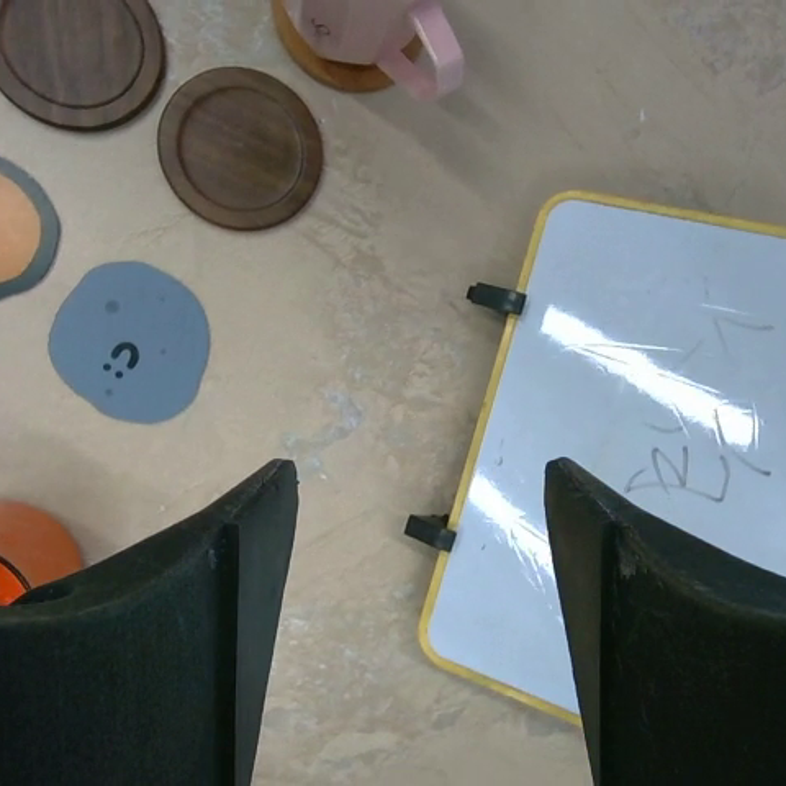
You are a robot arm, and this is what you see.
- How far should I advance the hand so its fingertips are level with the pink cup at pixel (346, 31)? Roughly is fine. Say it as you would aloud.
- Twenty-five centimetres.
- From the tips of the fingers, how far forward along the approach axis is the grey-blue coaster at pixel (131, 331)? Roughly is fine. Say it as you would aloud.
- Seventeen centimetres.
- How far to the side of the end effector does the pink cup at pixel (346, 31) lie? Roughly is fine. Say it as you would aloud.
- Left by four centimetres.
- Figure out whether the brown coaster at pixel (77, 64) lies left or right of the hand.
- Left.
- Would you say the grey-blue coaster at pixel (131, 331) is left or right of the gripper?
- Left.
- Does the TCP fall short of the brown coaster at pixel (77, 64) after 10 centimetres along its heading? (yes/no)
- Yes.
